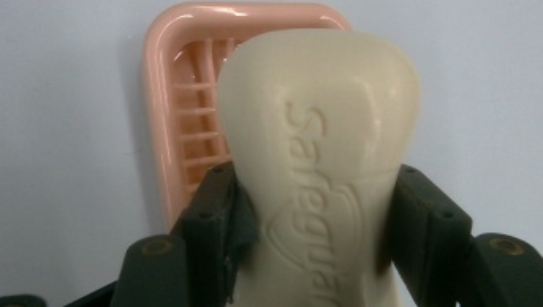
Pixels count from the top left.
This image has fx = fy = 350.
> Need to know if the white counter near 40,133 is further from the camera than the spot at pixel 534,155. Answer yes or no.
no
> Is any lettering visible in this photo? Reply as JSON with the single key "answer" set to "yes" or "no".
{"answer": "yes"}
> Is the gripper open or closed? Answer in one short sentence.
The gripper is partly open, with its black fingers on either side of a bar.
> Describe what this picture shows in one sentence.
A cream bar of Safeguard soap is between the black fingers of a gripper, above a pink ridged soap dish on a pale surface.
